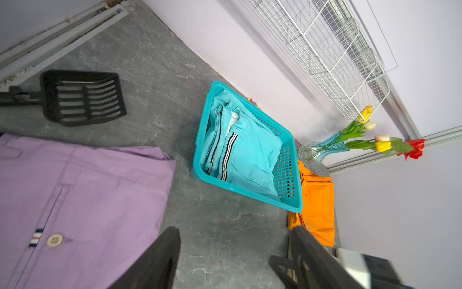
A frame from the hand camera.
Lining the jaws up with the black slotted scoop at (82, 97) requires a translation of 28.9 cm left and 1.9 cm up.
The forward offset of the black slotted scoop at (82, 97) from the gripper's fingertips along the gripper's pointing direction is 25.5 cm.
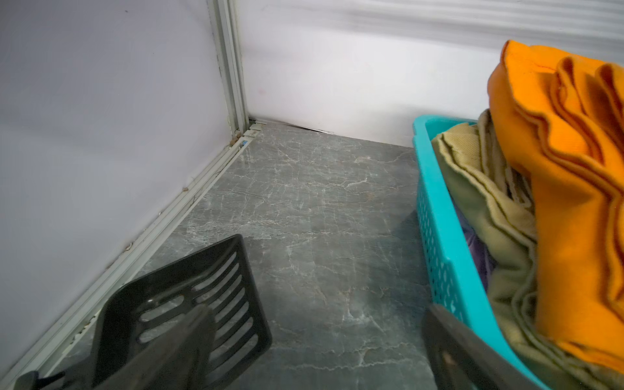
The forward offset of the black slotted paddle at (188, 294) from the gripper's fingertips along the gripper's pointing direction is 7.3 cm.
